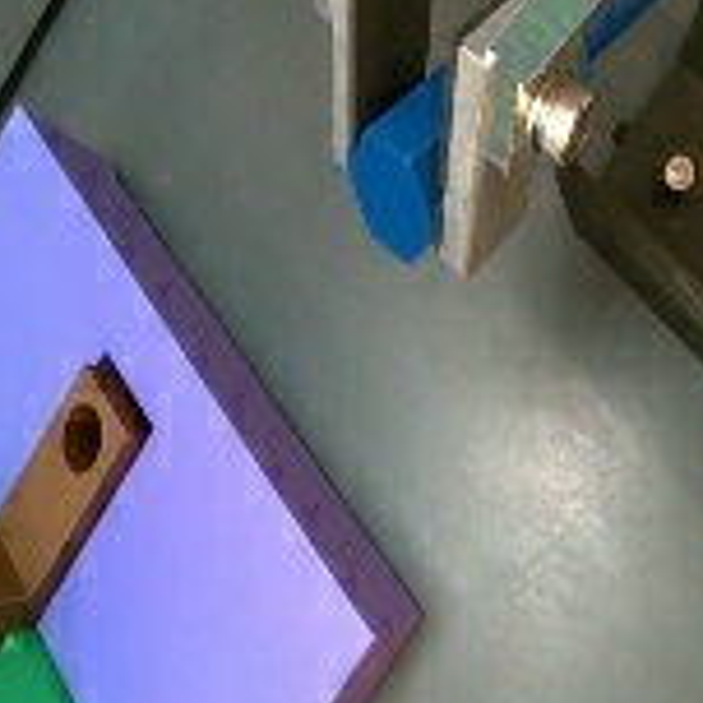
> How far from the surface at <228, 307> is the surface at <238, 404> (inches)? Number only.
2.4
> I want to know how far the surface at <487, 575> is from the camera. Measure in inches. Number only.
10.6
> Depth-wise, which is further back, the surface at <228, 307> or the surface at <543, 585>?
surface at <228, 307>
> At what distance from the camera does the surface at <187, 501> appear (inches)? Number only.
10.3
> So how far away from us is the surface at <622, 279> in this picture (inches)? Number only.
10.2
> Give the depth of the surface at <94, 441> relative to the camera. Measure in inches. Number only.
11.3
